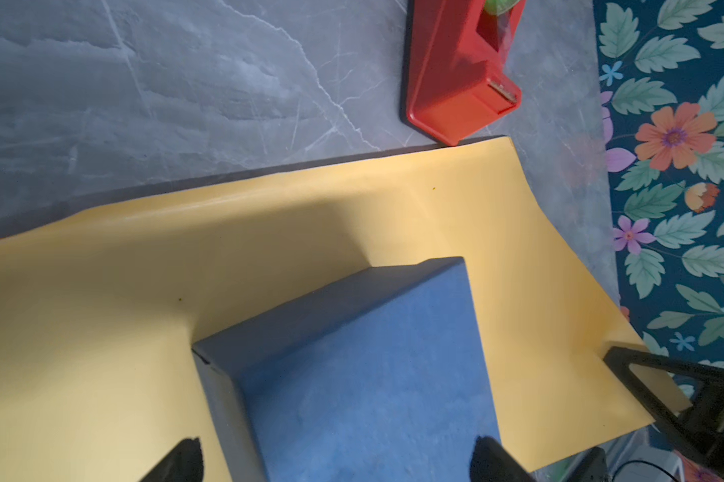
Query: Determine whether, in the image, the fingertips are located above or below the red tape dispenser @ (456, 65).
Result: In the image, the fingertips are below the red tape dispenser @ (456, 65).
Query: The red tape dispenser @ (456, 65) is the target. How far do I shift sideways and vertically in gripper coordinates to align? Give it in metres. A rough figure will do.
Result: Move 0.08 metres to the right and 0.10 metres up.
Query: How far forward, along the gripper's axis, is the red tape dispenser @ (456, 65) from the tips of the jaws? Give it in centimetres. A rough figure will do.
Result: Close to 20 centimetres.
